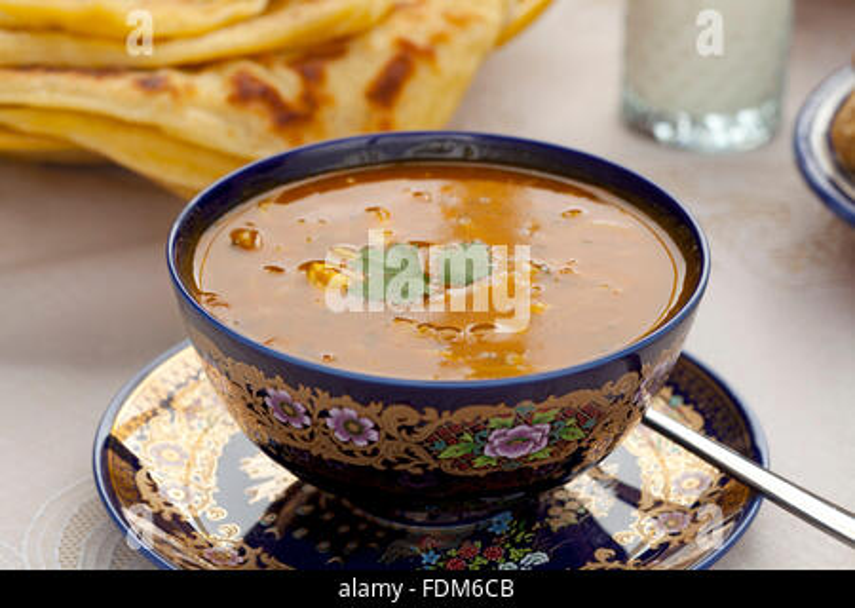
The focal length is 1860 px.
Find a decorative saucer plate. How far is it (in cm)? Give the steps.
Pixel: (318, 531)
Endpoints: (95, 479), (757, 502)
Apparent size = √((757 - 95)² + (502 - 479)²) = 662 px
True size ≈ 15.2 cm
Distance from the camera = focal length × true size / apparent size = 1860 × 15.2 / 662 = 42.7 cm
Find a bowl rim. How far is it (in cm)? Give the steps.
Pixel: (424, 139)
Endpoints: (170, 246), (709, 272)
Apparent size = √((709 - 170)² + (272 - 246)²) = 540 px
True size ≈ 13.4 cm
Distance from the camera = focal length × true size / apparent size = 1860 × 13.4 / 540 = 46.2 cm
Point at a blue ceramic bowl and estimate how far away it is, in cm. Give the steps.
Pixel: (434, 417)
Endpoints: (194, 344), (669, 367)
Apparent size = √((669 - 194)² + (367 - 344)²) = 476 px
True size ≈ 10.1 cm
Distance from the camera = focal length × true size / apparent size = 1860 × 10.1 / 476 = 39.5 cm
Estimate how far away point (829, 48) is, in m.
0.694
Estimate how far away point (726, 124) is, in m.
0.618
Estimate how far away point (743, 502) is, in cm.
41.9
